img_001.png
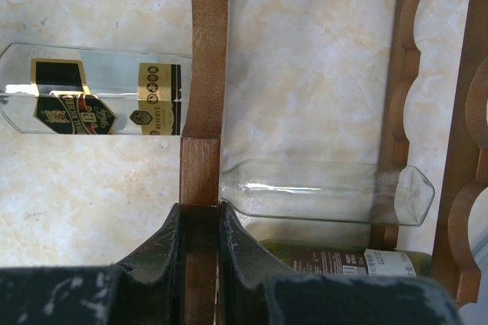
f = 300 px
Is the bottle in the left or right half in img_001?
left
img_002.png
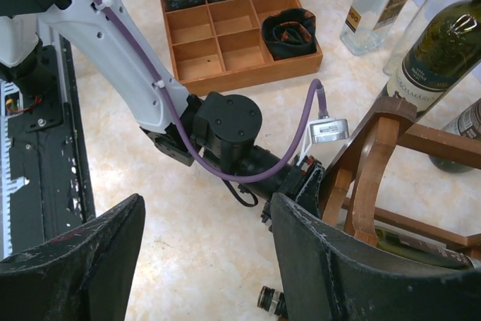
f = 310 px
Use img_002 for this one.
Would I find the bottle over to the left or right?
right
